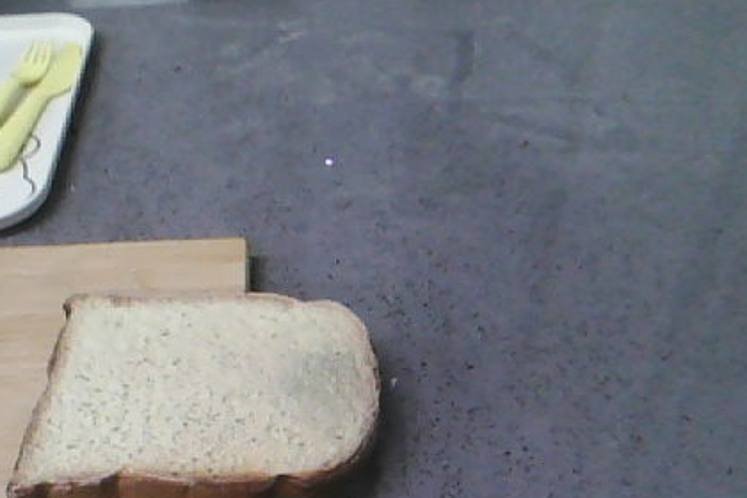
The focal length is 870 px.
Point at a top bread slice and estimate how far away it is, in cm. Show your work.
Position in the image: (201, 402)
Endpoints: (37, 406), (378, 402)
Apparent span = √((378 − 37)² + (406 − 402)²) = 341 px
Actual span ≈ 13.6 cm
Distance from the camera = focal length × actual span / apparent span = 870 × 13.6 / 341 = 34.7 cm
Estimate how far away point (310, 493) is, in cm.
32.4
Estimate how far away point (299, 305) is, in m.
0.383
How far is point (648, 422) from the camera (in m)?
0.363
